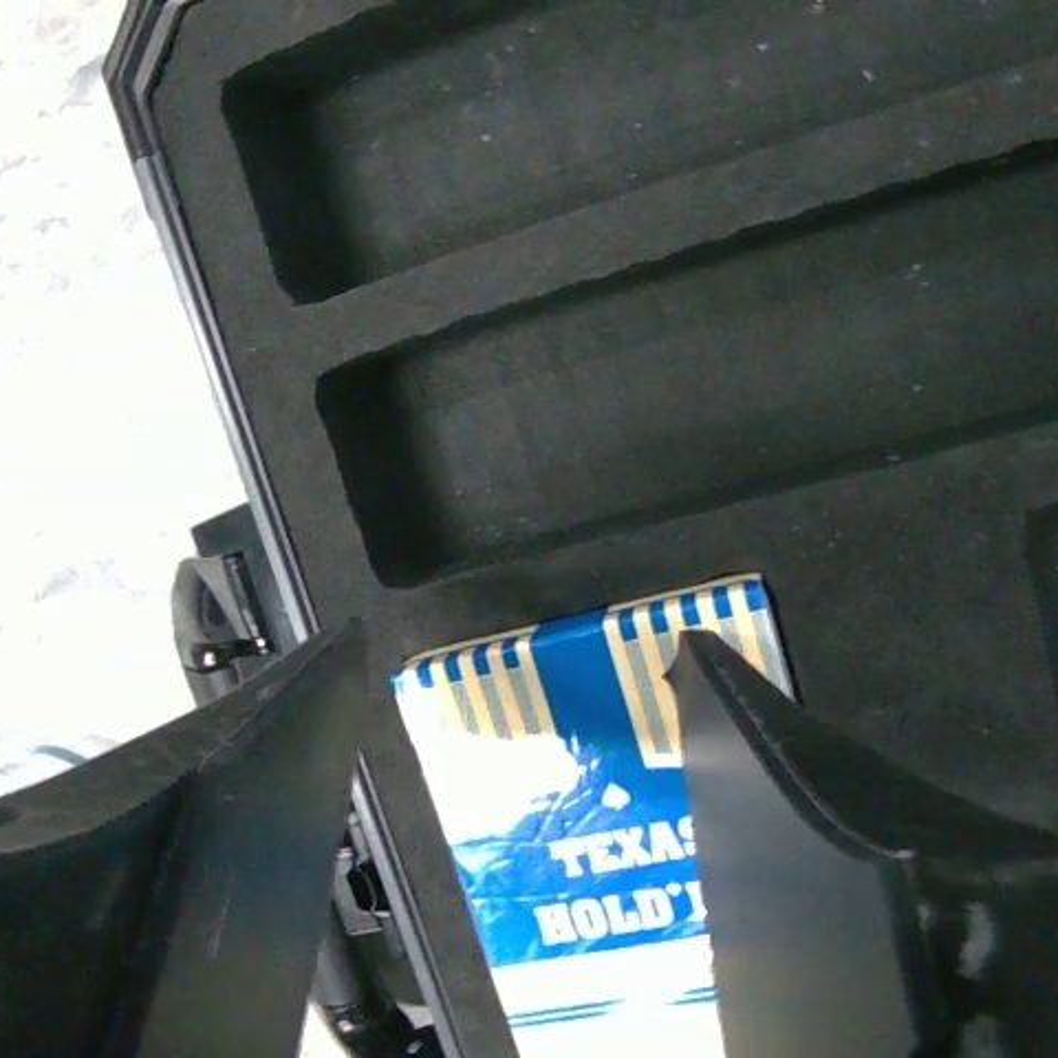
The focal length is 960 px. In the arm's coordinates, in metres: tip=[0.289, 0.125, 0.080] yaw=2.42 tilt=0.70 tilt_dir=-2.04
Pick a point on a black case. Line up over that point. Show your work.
Black case: pixel (924, 307)
Where the gripper would land: (535, 623)
Offset right in the image: about 0.062 m
Offset up in the image: about 0.052 m
Image right, in the arm's axes = (cos(yaw), sin(yaw)) = (cos(2.42), sin(2.42)) = (-0.751, 0.661)
Image up, in the arm's axes = (-sin(yaw), cos(yaw)) = (-0.661, -0.751)
Move = offset right * image right + offset up * image up = 0.062 * (-0.751, 0.661) + 0.052 * (-0.661, -0.751) = (-0.081, 0.002) m
New position = tip + move = (0.289, 0.125) + (-0.081, 0.002) = (0.208, 0.127) m
Distance to move = sqrt((-0.081)^2 + 0.002^2) = 0.081 m
Already lined up (within 0.02 m)? 0.081 >= 0.02, so no
